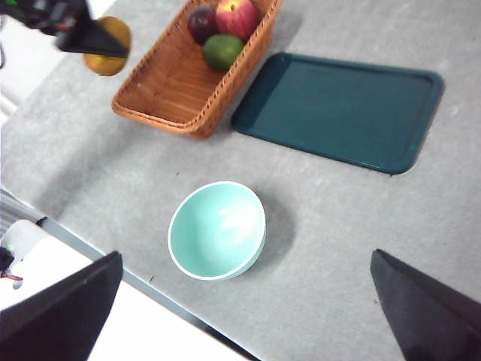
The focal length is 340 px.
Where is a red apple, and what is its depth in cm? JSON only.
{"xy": [236, 15], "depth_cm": 53.6}
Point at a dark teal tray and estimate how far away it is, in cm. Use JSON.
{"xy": [361, 114], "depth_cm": 46.0}
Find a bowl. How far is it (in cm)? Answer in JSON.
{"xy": [216, 236], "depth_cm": 43.7}
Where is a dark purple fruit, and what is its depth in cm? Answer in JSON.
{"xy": [201, 22], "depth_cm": 57.4}
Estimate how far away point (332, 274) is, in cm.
37.6
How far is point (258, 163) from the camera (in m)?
0.48
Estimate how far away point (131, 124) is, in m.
0.60
